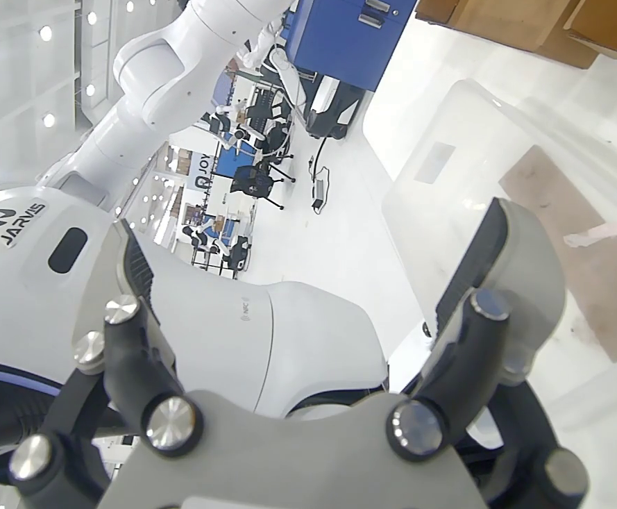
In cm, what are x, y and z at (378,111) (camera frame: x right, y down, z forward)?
(16.5, -31.1, 69.6)

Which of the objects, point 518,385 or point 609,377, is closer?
point 518,385

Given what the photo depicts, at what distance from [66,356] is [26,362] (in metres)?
0.033

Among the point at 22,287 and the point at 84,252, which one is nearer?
the point at 22,287

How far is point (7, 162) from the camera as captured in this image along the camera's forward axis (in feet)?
11.765

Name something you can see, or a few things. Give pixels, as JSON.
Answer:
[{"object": "clear tray", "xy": [460, 140]}]

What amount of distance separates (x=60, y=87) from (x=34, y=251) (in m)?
5.210

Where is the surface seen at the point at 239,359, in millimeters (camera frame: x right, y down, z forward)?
(-82, 133, 444)

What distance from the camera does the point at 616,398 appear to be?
0.883 feet

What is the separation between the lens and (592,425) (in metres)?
0.283

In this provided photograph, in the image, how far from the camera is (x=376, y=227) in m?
2.060

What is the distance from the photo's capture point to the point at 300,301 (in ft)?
1.710

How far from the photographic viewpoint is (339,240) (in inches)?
97.78

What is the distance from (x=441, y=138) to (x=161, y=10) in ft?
23.336

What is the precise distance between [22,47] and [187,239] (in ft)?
9.991

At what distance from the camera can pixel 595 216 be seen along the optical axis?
296 millimetres

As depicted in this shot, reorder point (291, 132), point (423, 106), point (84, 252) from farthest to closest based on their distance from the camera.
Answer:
point (291, 132)
point (423, 106)
point (84, 252)

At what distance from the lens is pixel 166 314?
411 millimetres
